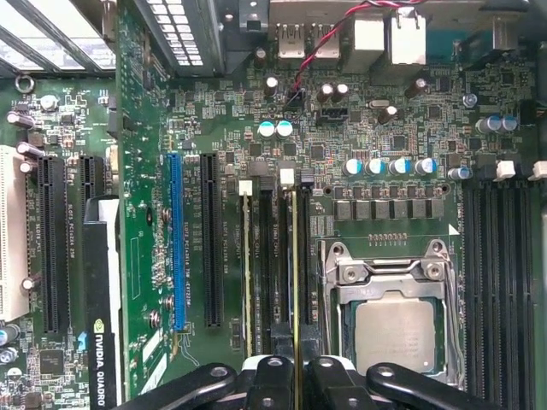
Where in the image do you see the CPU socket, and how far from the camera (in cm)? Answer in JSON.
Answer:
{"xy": [397, 328], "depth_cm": 18.1}

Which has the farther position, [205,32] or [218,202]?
[218,202]

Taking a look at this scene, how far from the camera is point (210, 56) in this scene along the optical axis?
0.161m

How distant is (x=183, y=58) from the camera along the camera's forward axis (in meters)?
0.161

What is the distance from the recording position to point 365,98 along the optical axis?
0.186 m

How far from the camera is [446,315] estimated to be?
7.29 inches

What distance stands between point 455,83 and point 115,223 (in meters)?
0.190

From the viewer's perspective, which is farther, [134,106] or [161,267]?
[161,267]

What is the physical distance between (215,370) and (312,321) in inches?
3.57

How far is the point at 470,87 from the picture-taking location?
0.190 m

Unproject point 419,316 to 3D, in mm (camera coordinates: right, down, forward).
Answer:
(79, 58, 182)

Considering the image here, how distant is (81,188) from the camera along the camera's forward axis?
170mm

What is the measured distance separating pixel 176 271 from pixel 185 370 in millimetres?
57

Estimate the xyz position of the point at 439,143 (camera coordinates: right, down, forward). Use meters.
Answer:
(0.094, -0.037, 0.189)

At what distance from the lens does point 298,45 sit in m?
0.168

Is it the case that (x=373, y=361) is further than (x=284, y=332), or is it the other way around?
(x=373, y=361)

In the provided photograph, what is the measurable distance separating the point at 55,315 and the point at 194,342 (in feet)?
0.233

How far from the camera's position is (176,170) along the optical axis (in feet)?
0.566
